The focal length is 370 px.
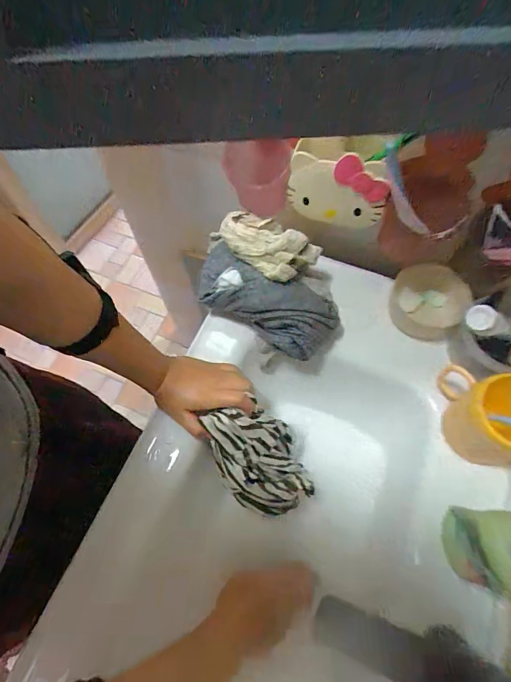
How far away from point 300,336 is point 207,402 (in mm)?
153

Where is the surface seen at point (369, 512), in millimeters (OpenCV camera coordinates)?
(167, 252, 539)

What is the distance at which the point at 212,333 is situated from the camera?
2.048 ft

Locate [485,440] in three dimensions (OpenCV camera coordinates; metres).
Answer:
(0.298, 0.129, 0.475)

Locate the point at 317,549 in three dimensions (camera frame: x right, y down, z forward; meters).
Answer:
(0.092, 0.307, 0.541)

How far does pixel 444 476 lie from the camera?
0.50 meters

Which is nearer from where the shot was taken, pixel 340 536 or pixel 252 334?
pixel 340 536

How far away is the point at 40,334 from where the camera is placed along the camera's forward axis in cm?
34.1

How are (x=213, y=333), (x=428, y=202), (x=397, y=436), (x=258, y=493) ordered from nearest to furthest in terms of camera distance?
(x=428, y=202)
(x=258, y=493)
(x=397, y=436)
(x=213, y=333)

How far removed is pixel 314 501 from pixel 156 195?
594mm

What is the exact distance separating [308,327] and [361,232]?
0.15 meters

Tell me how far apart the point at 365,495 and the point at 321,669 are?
21.6 cm

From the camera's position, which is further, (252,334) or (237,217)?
(252,334)

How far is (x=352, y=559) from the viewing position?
1.700ft

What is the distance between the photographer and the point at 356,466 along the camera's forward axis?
22.39 inches

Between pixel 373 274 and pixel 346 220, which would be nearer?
pixel 346 220

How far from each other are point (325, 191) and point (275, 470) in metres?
0.38

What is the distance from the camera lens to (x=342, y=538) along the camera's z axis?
536 mm

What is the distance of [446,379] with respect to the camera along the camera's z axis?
1.641 feet

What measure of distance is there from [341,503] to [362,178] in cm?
45.8

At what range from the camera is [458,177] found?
1.359ft

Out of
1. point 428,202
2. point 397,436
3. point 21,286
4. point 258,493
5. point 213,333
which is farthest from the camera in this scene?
point 213,333

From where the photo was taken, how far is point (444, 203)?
44.7cm
